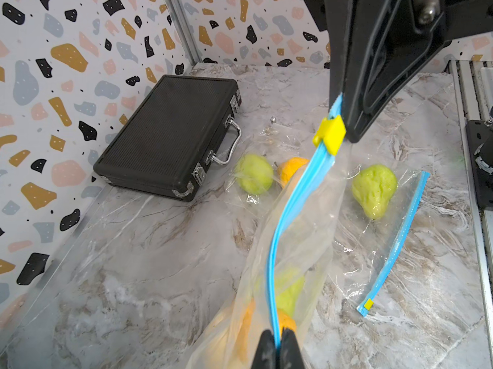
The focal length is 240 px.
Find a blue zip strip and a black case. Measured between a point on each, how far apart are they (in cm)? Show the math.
Blue zip strip: pixel (403, 230), depth ≈ 40.5 cm
Black case: pixel (154, 157), depth ≈ 47.4 cm
Offset across the image ≈ 46.6 cm
Depth offset = 47.4 - 40.5 = 6.9 cm
Distance = √(offset across the image² + depth offset²) = √(46.6² + 6.9²) = 47.1 cm
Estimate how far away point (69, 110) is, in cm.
47.5
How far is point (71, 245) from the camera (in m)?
0.485
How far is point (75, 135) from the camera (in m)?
0.490
